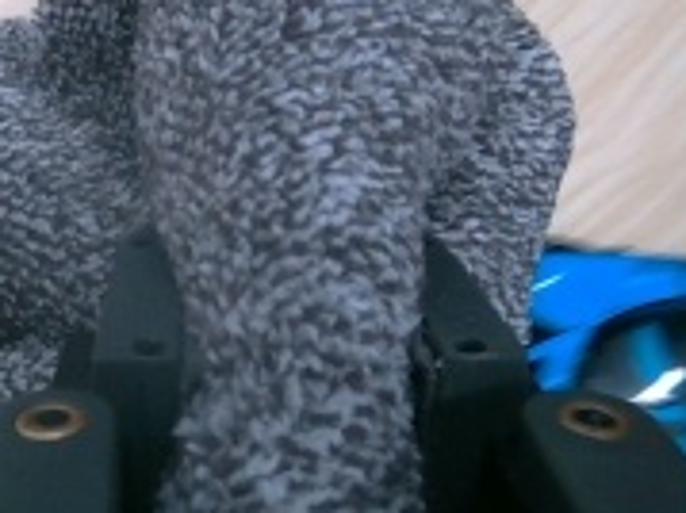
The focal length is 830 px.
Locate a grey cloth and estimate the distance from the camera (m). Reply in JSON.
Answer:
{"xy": [304, 124], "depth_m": 0.081}

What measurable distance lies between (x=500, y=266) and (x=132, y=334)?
49 millimetres

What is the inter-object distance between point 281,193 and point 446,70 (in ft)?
0.083

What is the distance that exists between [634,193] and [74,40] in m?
0.143

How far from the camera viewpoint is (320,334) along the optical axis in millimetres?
73

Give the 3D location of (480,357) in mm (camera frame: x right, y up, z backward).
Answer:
(11, -9, -75)

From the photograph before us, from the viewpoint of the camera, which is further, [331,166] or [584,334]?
[584,334]

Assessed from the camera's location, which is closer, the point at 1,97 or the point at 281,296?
the point at 281,296

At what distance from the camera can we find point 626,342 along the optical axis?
15.5 cm

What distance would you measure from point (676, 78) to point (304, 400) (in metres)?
0.203

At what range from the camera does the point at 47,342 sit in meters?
0.107

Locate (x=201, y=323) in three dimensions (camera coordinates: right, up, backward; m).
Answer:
(-0.013, -0.006, -0.077)

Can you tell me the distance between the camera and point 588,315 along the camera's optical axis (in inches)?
6.18

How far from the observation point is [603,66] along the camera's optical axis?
0.235 metres

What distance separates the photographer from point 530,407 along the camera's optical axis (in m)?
0.075

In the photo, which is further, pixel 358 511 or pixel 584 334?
pixel 584 334

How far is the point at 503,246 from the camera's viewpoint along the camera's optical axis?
108mm

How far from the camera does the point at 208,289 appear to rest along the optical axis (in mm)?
77
